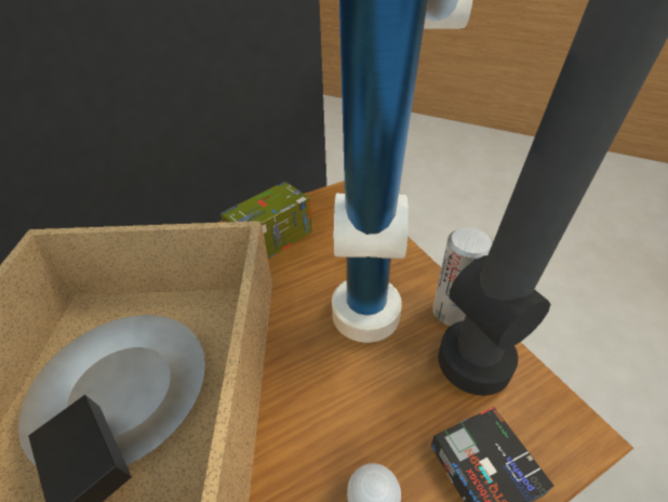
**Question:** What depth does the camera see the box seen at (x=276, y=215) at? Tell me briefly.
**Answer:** It's about 62cm away.

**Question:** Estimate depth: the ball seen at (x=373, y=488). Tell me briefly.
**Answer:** The ball seen at (x=373, y=488) sits about 36cm away.

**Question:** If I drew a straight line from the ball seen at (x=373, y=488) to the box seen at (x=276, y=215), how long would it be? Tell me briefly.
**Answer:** About 38cm.

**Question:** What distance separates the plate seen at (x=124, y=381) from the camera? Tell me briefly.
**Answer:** Estimated at 49cm.

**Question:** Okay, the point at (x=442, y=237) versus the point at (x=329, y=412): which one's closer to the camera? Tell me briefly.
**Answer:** It looks like the point at (x=329, y=412) is nearer.

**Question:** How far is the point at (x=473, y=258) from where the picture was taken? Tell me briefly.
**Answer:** About 46cm from the camera.

